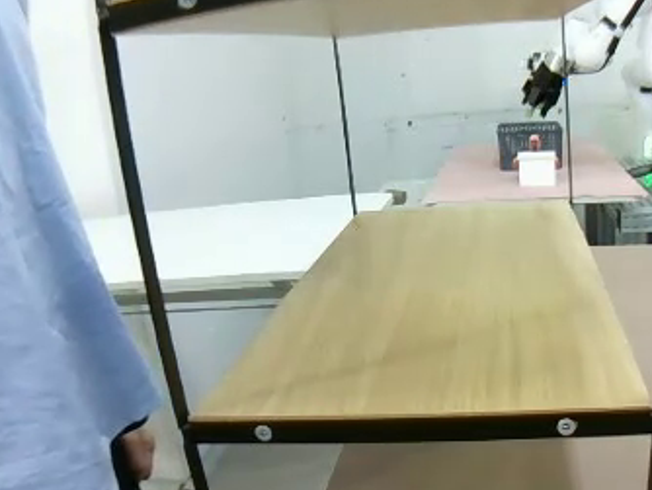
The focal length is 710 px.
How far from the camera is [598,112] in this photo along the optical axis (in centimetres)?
307.7

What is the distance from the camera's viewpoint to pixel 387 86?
141.01 inches

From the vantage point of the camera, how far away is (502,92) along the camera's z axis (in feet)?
11.354

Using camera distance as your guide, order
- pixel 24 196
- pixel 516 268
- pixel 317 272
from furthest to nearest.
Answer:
1. pixel 24 196
2. pixel 317 272
3. pixel 516 268

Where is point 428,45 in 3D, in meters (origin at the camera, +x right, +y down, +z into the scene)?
(0.503, -1.017, 3.477)

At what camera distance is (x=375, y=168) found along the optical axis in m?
3.711

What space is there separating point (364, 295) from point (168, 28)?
8.32 inches

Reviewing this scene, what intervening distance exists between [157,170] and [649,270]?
1.698 m

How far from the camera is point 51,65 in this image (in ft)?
6.157

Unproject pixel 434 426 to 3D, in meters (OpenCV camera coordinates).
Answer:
(0.043, 0.073, 0.275)

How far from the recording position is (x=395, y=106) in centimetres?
359.9

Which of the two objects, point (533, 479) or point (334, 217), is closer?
point (533, 479)

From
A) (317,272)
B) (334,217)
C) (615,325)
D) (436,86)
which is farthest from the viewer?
(436,86)

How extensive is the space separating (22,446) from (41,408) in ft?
0.107

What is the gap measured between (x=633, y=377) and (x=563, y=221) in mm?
282

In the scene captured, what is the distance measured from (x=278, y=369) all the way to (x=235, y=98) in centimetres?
272.0

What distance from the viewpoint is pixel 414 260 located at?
48.6 cm

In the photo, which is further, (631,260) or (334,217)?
(334,217)

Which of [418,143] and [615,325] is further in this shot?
[418,143]

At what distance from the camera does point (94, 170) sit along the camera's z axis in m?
1.932

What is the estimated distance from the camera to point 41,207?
1.817ft

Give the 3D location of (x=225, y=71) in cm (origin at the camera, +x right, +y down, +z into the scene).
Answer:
(-41.8, -72.2, 285.8)

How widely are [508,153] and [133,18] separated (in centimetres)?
202.8
